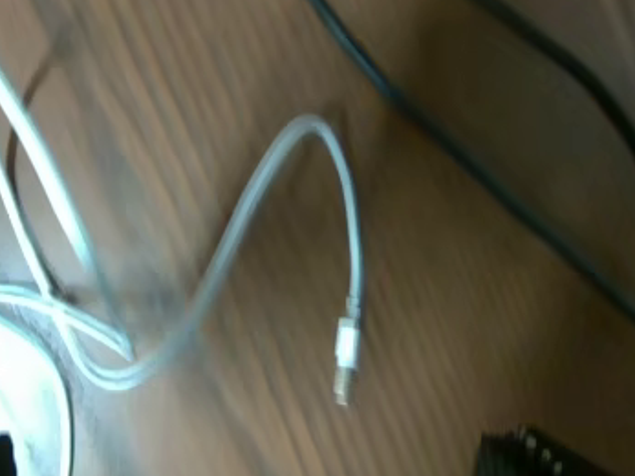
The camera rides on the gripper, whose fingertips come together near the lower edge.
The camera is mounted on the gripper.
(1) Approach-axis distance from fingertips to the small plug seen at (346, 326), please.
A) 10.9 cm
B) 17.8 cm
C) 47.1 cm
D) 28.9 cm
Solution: A) 10.9 cm
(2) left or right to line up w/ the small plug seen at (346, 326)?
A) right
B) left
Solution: A) right
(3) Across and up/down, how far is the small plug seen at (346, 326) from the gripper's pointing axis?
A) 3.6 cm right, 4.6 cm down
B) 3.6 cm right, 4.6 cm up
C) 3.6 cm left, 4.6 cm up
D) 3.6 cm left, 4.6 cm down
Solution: A) 3.6 cm right, 4.6 cm down
